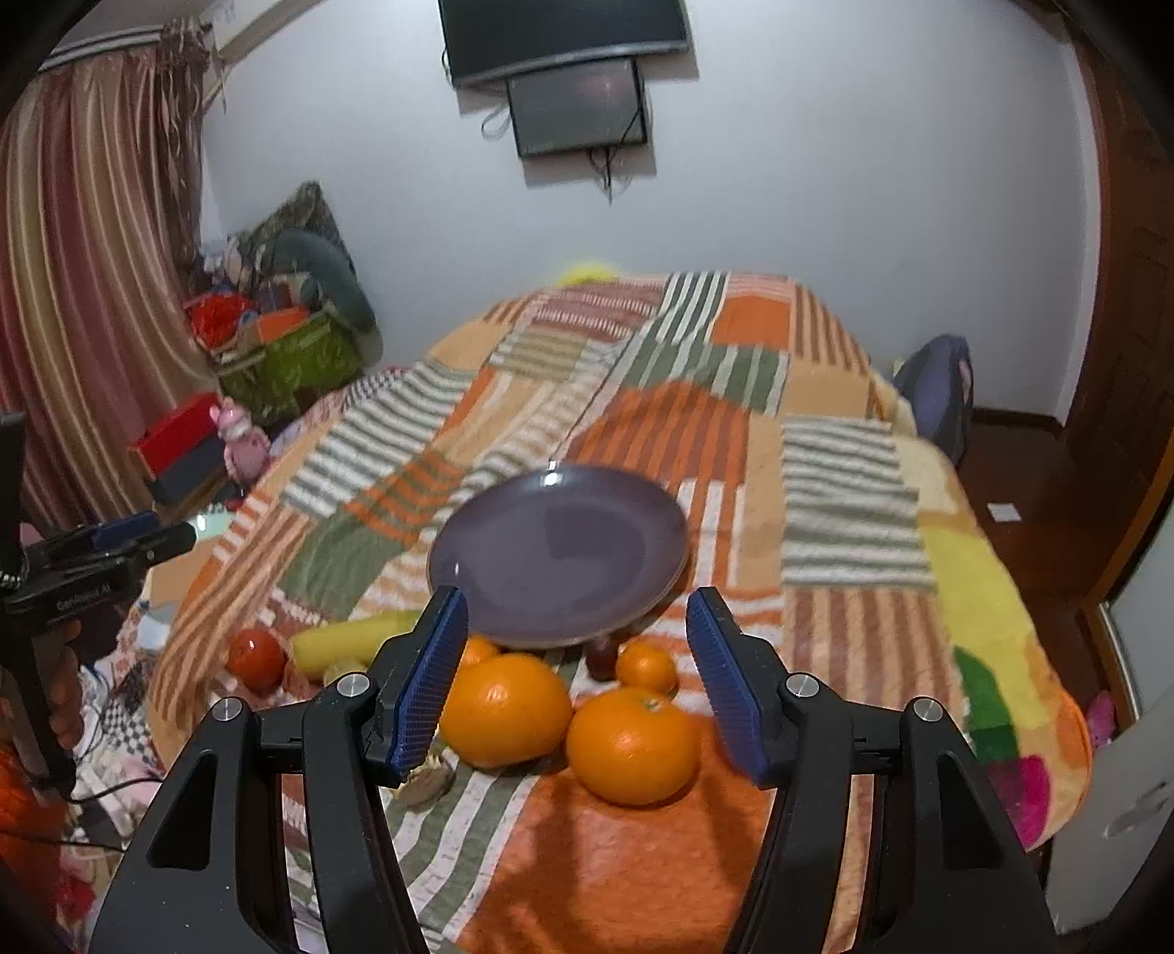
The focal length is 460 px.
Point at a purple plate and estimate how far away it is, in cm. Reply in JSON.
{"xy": [566, 551], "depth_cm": 34.2}
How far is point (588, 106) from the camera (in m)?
0.957
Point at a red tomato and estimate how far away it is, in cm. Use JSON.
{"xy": [255, 657], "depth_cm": 25.6}
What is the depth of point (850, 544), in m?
0.302
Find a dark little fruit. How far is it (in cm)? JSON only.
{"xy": [604, 655], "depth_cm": 24.7}
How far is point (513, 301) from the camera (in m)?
0.720
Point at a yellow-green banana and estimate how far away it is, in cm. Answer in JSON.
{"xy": [345, 639], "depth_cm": 26.2}
